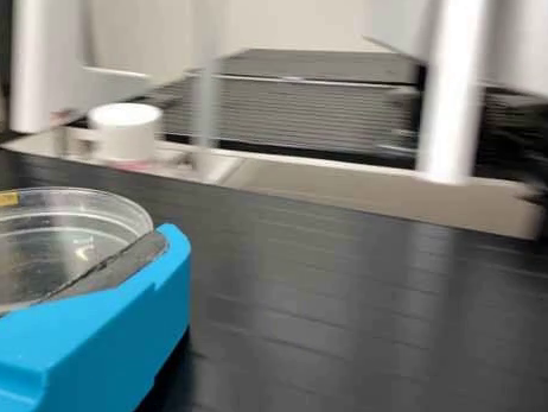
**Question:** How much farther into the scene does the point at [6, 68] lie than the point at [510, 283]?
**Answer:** 142 mm

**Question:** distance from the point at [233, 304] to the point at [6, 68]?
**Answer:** 249 mm

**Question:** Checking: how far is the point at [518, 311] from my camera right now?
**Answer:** 166 mm

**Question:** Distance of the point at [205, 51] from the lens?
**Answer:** 267 mm

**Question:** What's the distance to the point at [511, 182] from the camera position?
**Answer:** 275 mm

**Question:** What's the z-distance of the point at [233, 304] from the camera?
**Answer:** 163 mm

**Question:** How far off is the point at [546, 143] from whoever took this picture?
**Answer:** 242 mm

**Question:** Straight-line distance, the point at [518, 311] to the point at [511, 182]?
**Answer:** 126 mm

